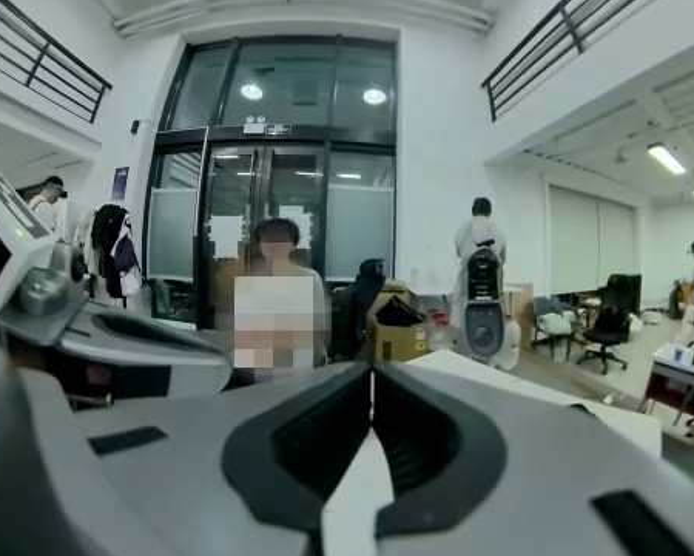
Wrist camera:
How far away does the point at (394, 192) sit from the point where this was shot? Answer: It's about 2.850 meters away.
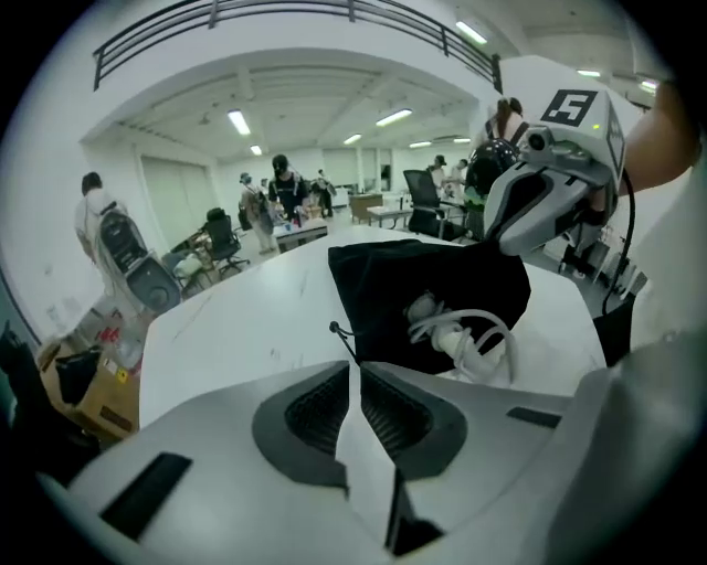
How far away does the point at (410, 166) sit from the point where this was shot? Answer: It's about 5.209 meters away.
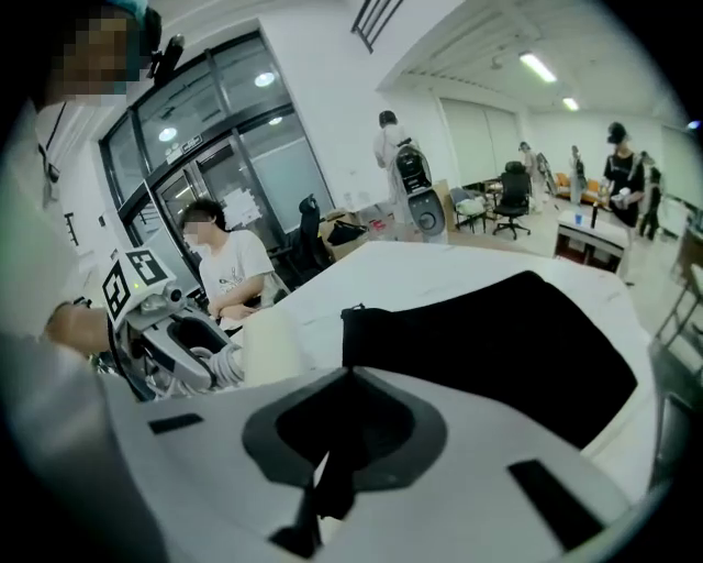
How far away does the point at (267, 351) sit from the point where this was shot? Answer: It's about 0.146 meters away.
